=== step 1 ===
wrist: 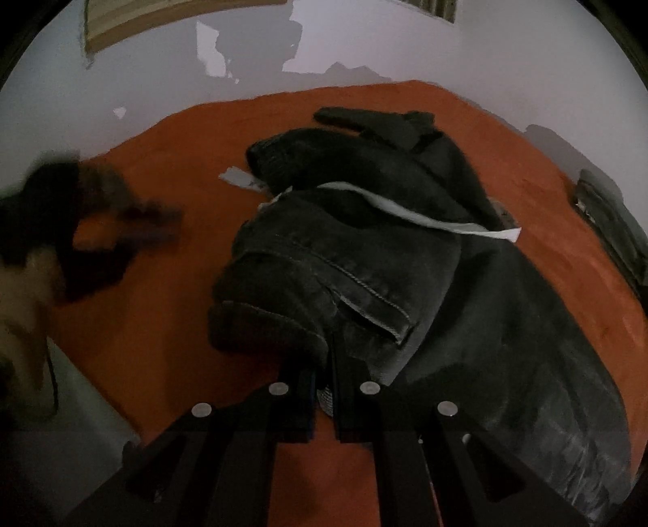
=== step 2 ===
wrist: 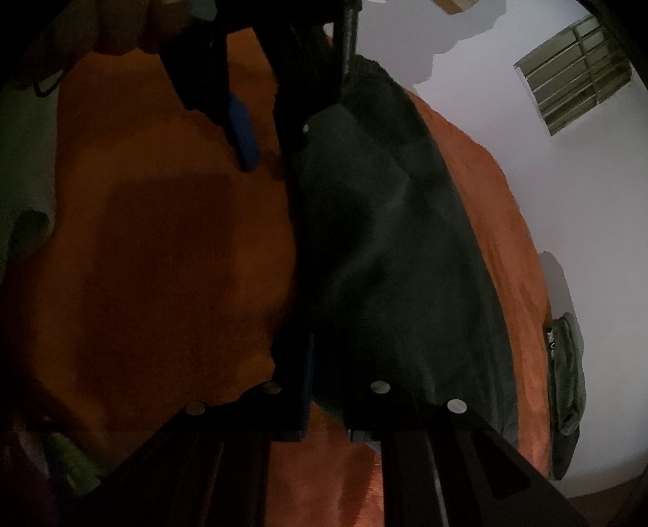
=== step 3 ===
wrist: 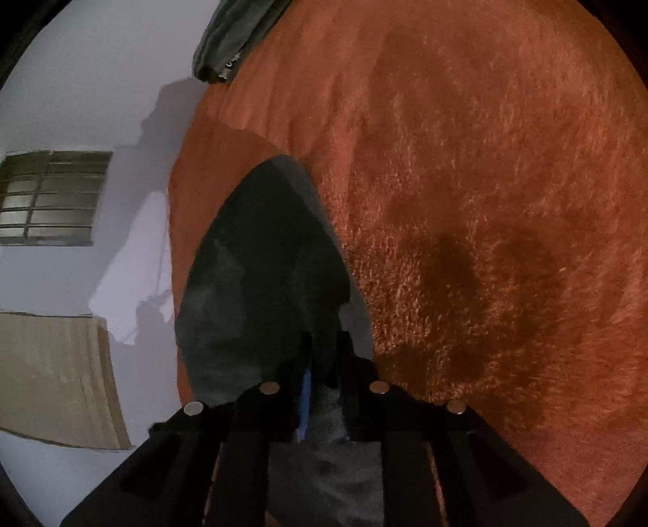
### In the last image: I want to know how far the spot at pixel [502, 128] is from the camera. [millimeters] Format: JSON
{"result_mm": 79}

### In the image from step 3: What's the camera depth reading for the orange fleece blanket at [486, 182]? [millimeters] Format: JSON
{"result_mm": 90}

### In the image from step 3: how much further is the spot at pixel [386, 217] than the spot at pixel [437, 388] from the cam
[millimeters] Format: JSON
{"result_mm": 31}

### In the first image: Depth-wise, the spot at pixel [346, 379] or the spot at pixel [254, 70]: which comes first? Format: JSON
{"result": "spot at pixel [346, 379]"}

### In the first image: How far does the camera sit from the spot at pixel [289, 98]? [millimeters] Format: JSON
{"result_mm": 669}

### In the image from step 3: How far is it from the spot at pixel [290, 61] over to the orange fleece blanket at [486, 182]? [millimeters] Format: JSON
{"result_mm": 293}

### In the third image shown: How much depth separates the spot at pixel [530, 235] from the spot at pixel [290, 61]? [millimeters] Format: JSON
{"result_mm": 155}

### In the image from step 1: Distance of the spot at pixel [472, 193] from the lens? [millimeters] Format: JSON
{"result_mm": 296}

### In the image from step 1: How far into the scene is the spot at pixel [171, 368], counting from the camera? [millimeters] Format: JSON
{"result_mm": 200}

